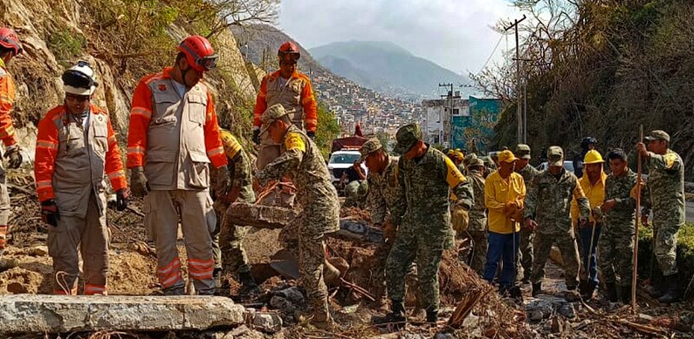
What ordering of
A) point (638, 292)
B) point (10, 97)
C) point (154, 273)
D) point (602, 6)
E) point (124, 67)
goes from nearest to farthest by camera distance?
point (10, 97) → point (154, 273) → point (638, 292) → point (124, 67) → point (602, 6)

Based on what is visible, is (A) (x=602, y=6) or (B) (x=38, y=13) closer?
(B) (x=38, y=13)

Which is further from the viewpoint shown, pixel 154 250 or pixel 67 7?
pixel 67 7

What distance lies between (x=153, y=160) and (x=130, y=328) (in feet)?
4.87

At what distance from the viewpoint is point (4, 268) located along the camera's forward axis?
5.37 m

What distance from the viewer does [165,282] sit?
4.89 meters

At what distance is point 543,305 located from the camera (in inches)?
263

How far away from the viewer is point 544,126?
30649 mm

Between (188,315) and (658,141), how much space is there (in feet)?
17.5

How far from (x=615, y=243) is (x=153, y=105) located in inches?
206

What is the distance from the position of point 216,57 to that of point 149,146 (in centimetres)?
88

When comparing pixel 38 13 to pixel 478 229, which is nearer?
pixel 478 229

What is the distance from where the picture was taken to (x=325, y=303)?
556 cm

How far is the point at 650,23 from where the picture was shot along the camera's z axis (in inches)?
1009

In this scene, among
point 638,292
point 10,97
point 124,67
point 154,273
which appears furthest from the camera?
point 124,67

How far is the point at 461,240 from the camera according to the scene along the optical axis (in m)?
8.46

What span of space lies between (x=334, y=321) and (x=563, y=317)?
2352mm

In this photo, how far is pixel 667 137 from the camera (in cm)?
671

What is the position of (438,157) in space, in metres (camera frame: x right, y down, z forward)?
(0.84, -0.11, 5.76)

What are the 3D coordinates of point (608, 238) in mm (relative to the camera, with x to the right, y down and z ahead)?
(2977, 784, 7107)

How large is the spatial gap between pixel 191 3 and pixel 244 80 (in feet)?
14.6

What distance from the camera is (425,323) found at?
5.93 metres

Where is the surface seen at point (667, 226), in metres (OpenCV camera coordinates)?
(3.48, 0.62, 6.79)
